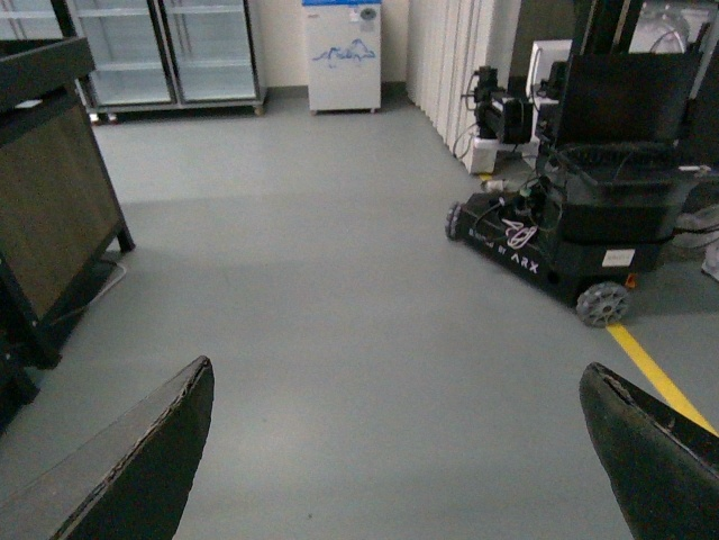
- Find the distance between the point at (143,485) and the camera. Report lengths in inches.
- 2.9 inches.
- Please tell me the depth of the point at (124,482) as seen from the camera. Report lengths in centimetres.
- About 6.8 centimetres.
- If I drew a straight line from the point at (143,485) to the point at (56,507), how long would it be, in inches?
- Around 0.6 inches, point to point.
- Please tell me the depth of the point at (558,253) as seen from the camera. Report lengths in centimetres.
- Somewhere near 118.9 centimetres.
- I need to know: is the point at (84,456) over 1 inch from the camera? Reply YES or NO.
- YES
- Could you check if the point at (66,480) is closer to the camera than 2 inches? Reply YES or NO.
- NO
